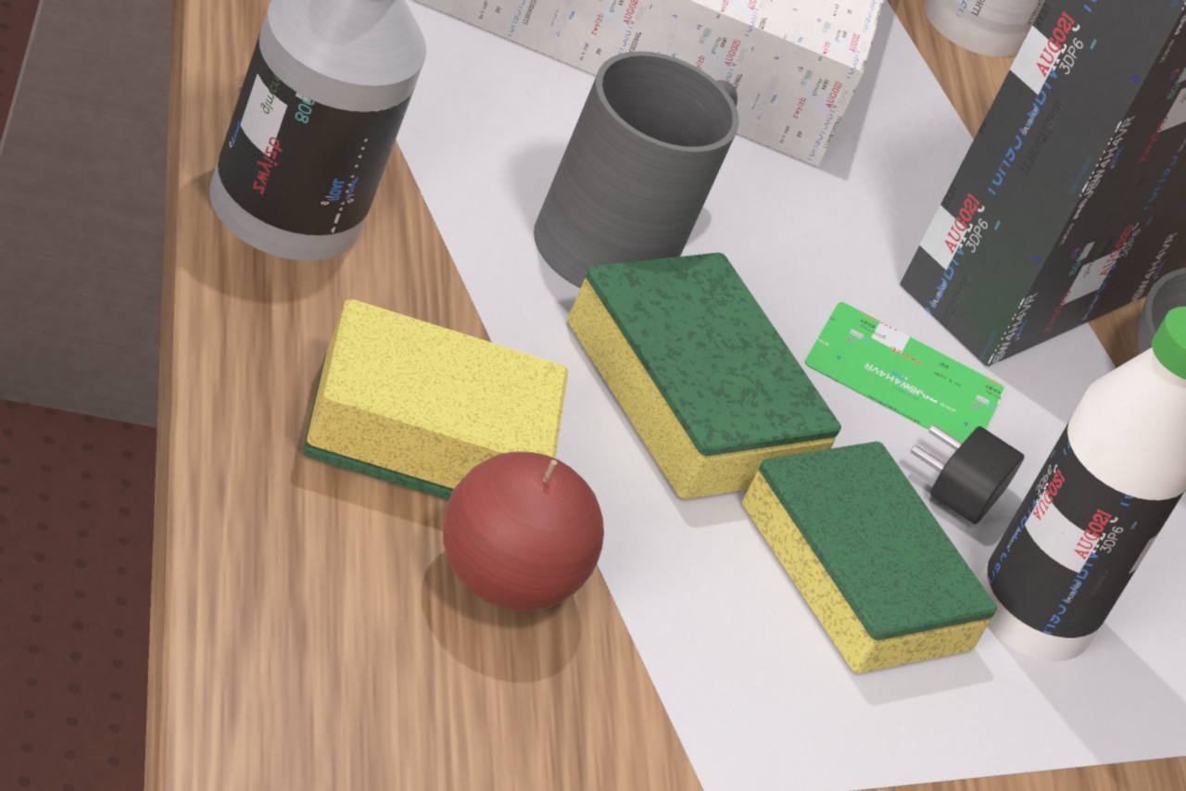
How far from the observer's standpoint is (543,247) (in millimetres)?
1556

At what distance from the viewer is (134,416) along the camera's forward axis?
2.423 meters

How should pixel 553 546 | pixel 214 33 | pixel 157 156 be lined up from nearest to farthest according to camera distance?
pixel 553 546 < pixel 214 33 < pixel 157 156

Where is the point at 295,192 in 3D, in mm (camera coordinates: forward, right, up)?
(1477, -126, 86)

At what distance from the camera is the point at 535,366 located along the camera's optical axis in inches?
56.91

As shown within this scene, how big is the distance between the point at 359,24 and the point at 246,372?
151mm

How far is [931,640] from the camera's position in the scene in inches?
56.53

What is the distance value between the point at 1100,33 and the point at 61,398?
109.1 cm

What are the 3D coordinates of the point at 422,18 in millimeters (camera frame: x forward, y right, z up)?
(1656, -81, 179)

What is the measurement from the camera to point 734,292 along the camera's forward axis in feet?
5.016

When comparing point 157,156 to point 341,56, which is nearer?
point 341,56

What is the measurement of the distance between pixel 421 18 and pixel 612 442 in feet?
0.914

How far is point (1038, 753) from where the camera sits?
4.692 feet

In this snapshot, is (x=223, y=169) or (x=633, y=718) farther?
(x=223, y=169)

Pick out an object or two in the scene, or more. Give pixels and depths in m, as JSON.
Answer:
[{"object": "card", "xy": [903, 373], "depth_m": 1.579}, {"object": "mug", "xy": [633, 172], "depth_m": 1.505}]

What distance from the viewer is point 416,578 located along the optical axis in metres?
1.388

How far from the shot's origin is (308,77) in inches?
56.66

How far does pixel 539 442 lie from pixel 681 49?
0.996ft
